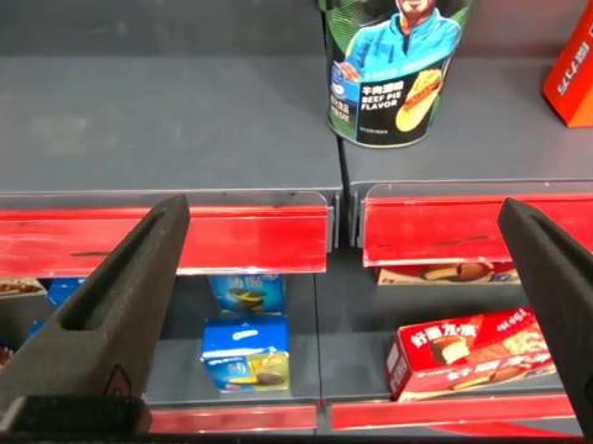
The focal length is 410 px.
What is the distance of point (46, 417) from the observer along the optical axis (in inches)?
2.38

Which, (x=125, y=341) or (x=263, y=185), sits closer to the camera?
(x=125, y=341)

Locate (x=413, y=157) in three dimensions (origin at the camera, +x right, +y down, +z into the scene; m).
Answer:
(0.067, -0.037, 0.226)

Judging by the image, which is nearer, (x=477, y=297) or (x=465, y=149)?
(x=465, y=149)

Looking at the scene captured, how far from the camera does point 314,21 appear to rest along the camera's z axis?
1.087ft

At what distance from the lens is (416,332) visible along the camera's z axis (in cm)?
46.3

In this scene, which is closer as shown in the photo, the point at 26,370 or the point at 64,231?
the point at 26,370

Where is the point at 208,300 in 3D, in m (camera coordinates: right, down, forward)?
(-0.130, 0.117, 0.607)

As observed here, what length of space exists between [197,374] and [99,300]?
1.654 feet

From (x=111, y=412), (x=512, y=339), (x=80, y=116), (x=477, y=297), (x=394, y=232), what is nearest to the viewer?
(x=111, y=412)

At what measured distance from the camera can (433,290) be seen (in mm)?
600

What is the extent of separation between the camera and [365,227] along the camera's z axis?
215 millimetres

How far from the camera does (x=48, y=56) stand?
306 mm

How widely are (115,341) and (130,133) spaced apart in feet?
0.646

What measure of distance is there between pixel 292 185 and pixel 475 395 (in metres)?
0.449

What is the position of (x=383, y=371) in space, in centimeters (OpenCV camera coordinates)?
(11.7, 20.2, 53.4)

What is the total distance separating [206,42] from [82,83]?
0.094 metres

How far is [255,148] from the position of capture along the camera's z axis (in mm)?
236

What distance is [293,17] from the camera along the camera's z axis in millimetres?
336

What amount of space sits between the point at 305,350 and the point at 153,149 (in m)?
0.399

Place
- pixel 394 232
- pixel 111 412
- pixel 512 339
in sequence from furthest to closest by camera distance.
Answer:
pixel 512 339
pixel 394 232
pixel 111 412

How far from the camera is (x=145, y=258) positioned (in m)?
0.095

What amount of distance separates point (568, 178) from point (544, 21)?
0.168 metres
